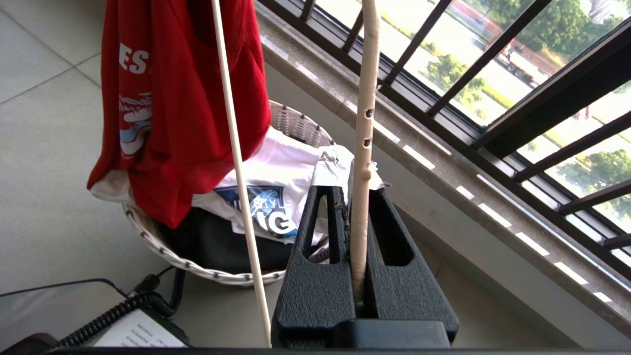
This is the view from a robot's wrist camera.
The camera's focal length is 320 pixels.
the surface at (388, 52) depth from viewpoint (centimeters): 78.6
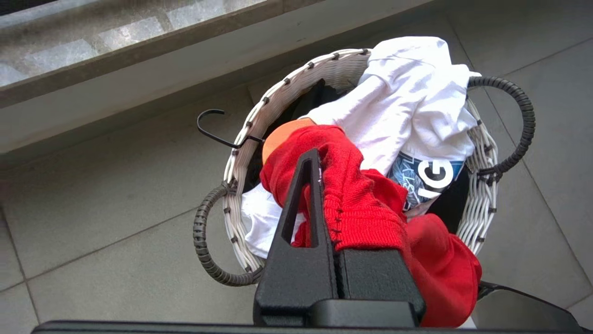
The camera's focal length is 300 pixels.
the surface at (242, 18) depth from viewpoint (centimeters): 50.3
